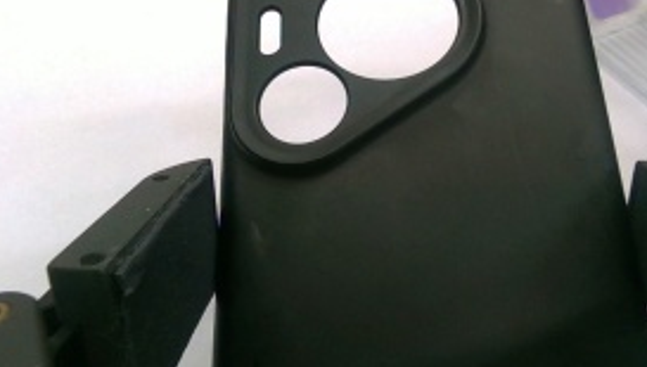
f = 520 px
### I'm trying to tell which is farther from the camera, the spot at (468, 219) or the spot at (610, 39).
the spot at (610, 39)

### Determine whether the spot at (105, 159) is positioned at a distance of less than 500mm from the camera.
yes

### If I'm looking through this camera, how far away is the spot at (463, 58)?
about 89mm

### Who's farther from the camera here, the spot at (572, 147) or the spot at (24, 266)?
the spot at (24, 266)

### Looking at this photo, what's the depth of the spot at (385, 95)?
about 88mm

